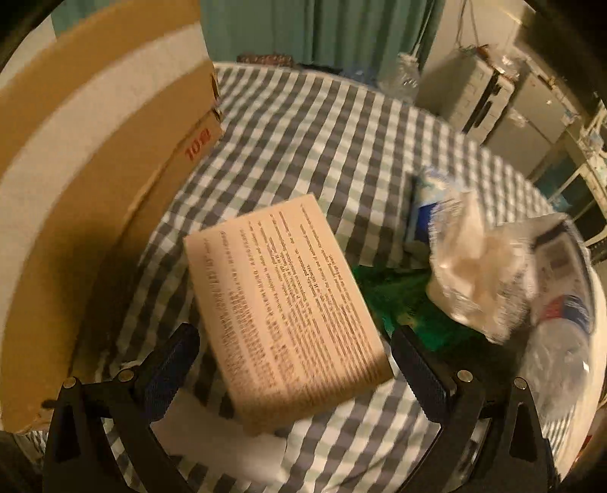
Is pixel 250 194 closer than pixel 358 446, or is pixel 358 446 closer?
pixel 358 446

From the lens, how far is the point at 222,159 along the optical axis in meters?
0.172

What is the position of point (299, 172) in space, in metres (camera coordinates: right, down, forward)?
(0.004, -0.064, 0.164)

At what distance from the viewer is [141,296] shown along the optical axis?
0.130m

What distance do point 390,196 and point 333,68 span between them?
186.1cm

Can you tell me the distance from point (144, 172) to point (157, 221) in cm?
4.2

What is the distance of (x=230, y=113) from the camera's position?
0.192m

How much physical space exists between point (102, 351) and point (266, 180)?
17.4cm

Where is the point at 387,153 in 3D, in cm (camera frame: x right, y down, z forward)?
(8.0, -9.1, 17.4)

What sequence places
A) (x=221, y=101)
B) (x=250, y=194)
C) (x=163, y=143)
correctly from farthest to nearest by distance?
1. (x=221, y=101)
2. (x=250, y=194)
3. (x=163, y=143)

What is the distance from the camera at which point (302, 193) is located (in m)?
0.157

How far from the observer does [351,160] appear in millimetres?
169

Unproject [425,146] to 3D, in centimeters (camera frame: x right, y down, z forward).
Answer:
(12.5, -10.9, 17.8)

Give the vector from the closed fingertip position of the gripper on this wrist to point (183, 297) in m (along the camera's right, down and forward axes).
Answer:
(-0.068, -0.012, 0.001)

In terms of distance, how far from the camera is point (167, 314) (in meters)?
0.127

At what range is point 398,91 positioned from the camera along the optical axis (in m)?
0.864

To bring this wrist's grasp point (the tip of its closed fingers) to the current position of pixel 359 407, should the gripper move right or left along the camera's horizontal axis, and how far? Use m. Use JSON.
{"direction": "right", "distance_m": 0.038}

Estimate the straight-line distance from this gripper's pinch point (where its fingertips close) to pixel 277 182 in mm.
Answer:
96

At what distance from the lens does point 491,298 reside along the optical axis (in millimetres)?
69

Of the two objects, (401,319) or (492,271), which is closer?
(492,271)

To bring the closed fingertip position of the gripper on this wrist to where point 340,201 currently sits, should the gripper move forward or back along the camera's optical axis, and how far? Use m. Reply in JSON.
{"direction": "forward", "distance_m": 0.026}

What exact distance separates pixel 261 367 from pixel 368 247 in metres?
0.097

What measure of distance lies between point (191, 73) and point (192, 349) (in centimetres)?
17.0

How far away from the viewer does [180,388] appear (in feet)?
0.358

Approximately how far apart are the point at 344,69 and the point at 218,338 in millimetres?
1955

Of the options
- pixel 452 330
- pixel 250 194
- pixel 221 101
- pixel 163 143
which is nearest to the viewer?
pixel 452 330
